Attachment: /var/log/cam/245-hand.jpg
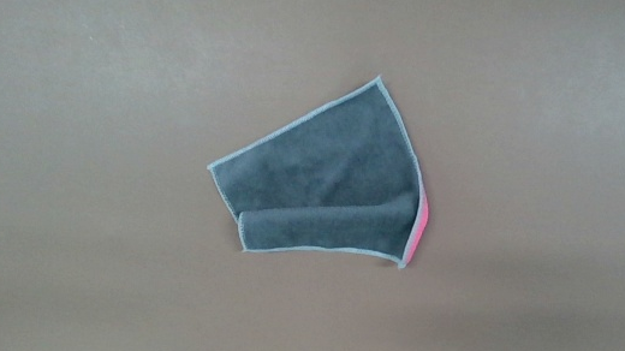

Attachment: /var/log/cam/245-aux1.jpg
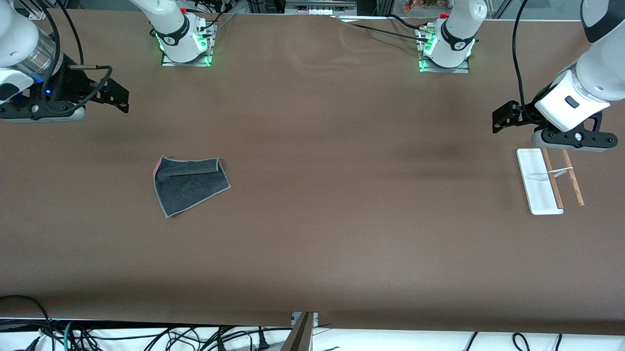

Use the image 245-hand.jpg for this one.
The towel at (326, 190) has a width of 0.242 m.
